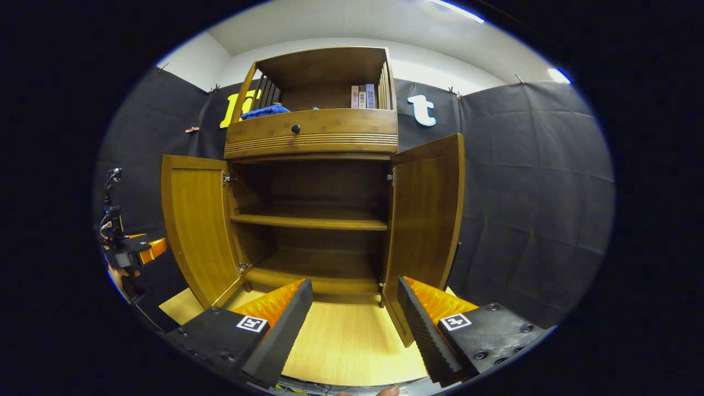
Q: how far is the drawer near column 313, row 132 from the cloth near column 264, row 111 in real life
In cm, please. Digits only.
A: 23.2
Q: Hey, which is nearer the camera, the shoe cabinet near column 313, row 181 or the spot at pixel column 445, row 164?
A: spot at pixel column 445, row 164
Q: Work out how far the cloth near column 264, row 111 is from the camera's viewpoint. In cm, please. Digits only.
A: 47.7
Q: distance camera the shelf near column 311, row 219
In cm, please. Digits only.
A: 55.5
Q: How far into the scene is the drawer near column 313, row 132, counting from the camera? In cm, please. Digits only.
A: 45.2
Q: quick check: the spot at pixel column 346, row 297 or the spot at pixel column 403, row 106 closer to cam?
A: spot at pixel column 346, row 297
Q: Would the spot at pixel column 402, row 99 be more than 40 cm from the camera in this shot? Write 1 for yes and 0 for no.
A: 1
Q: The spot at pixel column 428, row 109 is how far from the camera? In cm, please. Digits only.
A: 100.3
